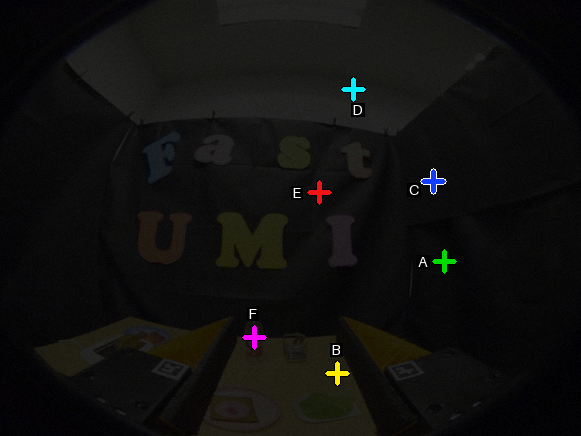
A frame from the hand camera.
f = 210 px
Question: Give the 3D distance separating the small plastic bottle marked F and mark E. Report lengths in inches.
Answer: 34.8

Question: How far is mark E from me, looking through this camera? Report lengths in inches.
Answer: 44.9

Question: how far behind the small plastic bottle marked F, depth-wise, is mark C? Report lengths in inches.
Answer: 13.7

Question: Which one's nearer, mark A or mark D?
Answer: mark A

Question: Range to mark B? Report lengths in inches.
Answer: 18.7

